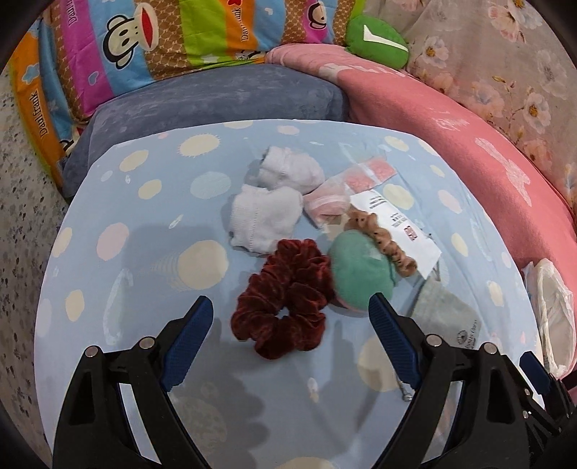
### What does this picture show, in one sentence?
A robot gripper is held over a table with a light blue spotted cover, where a dark red scrunchie, a rounded green item and some crumpled white and grey pieces lie, with cushioned seating behind.

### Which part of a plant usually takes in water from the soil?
The roots usually take in water from the soil.

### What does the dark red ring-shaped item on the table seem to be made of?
Soft, velvety fabric

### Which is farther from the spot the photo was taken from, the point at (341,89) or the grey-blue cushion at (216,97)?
the point at (341,89)

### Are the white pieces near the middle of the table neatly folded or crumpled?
Crumpled

